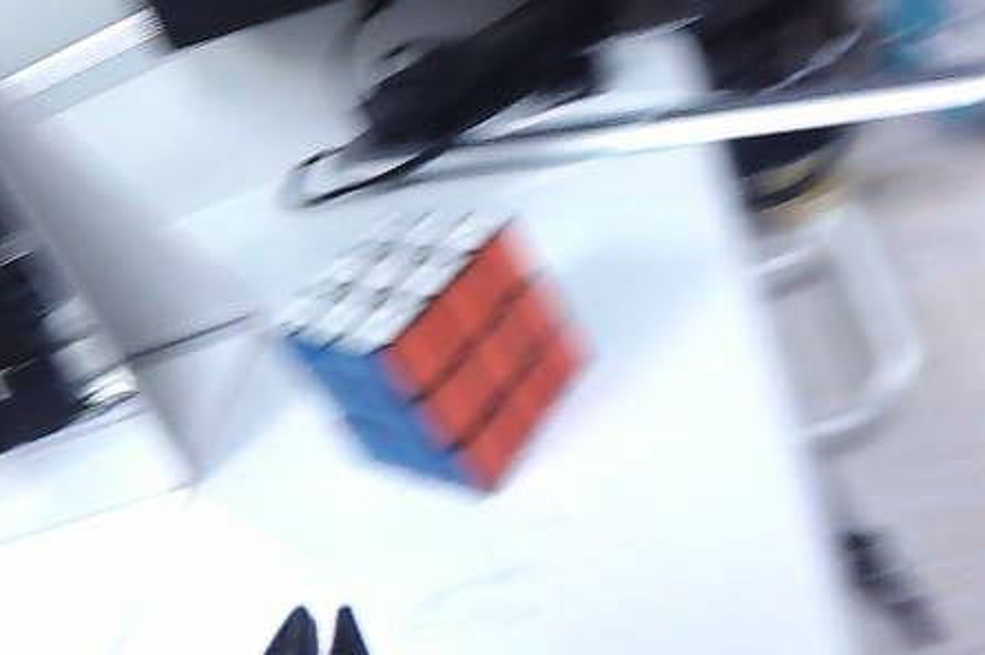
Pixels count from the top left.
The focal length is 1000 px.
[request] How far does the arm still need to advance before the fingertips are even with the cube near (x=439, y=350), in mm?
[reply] 145 millimeters
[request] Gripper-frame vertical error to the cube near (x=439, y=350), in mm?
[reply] down 83 millimeters
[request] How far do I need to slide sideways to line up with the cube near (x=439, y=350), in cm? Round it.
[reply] 1 centimeter right
